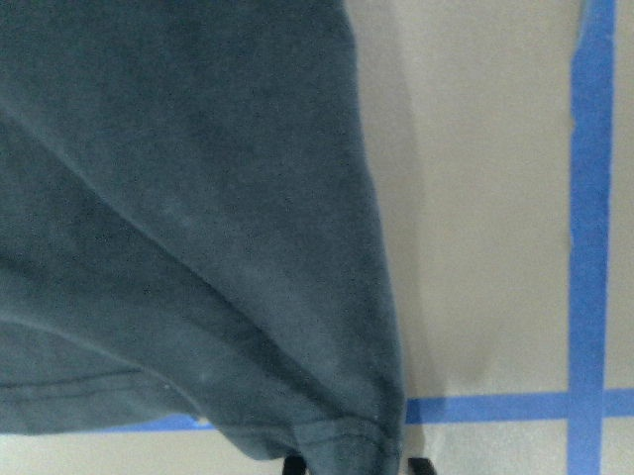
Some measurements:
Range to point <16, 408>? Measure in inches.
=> around 6.3 in
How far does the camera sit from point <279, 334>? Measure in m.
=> around 0.131 m
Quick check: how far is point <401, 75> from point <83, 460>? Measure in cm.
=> around 17.8 cm
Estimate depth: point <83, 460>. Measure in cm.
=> around 17.4 cm
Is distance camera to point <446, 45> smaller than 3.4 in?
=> nope
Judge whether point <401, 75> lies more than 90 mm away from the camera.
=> yep
